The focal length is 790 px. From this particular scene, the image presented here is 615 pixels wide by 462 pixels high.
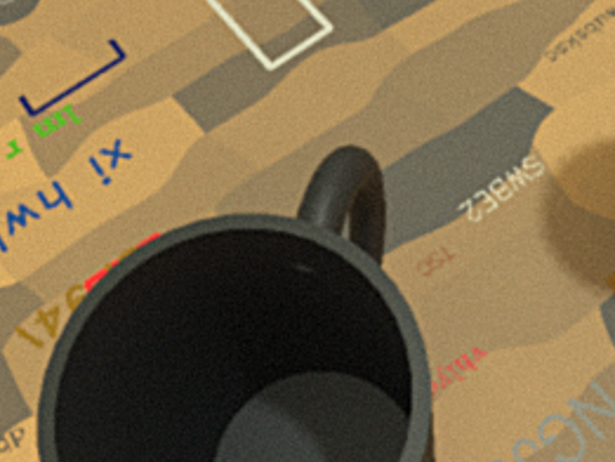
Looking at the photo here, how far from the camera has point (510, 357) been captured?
0.748ft

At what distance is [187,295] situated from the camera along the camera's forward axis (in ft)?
0.53

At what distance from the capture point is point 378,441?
0.721ft

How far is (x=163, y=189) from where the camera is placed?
0.27 metres

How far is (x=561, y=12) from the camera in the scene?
0.28 m

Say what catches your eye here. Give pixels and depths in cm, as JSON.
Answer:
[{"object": "mug", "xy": [246, 408], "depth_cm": 23.0}]

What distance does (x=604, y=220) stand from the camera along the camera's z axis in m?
0.24
